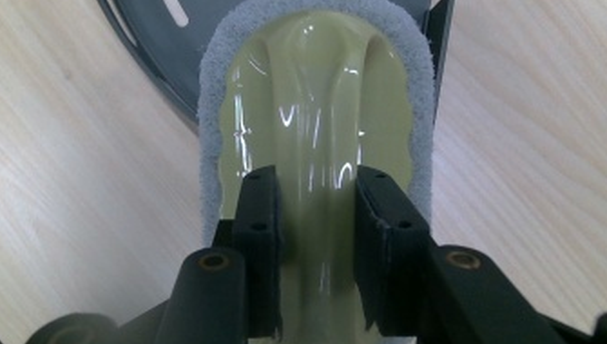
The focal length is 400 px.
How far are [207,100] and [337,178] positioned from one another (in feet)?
0.18

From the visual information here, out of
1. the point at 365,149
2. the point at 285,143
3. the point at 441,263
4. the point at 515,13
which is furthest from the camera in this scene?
the point at 515,13

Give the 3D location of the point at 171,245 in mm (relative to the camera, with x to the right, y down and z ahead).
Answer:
(-85, 47, 248)

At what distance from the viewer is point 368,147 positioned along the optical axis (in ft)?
0.38

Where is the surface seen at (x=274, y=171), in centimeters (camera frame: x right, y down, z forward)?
(-0.8, 0.0, 10.1)

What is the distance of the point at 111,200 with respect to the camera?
245 mm

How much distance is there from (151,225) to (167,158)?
0.146ft

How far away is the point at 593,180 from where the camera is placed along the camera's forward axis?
0.841 feet

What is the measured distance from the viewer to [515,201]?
25.6 centimetres

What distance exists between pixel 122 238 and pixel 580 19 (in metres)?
0.32

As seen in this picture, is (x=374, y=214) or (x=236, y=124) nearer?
(x=374, y=214)

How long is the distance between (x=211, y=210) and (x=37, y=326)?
20.4 centimetres

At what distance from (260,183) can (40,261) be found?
22.9cm

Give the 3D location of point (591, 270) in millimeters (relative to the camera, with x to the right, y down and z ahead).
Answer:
(183, 63, 261)

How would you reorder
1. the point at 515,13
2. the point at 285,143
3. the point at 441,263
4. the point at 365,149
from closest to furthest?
1. the point at 441,263
2. the point at 285,143
3. the point at 365,149
4. the point at 515,13

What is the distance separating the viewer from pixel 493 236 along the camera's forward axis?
0.843 feet

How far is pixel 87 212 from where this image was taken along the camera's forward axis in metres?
0.24

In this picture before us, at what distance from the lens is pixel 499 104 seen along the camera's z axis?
0.25 metres

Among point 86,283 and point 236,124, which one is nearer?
point 236,124

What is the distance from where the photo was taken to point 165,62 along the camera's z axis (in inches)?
9.38

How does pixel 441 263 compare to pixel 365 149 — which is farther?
pixel 365 149

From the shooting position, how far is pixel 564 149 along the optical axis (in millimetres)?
254

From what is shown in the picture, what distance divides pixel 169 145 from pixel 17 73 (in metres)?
0.11
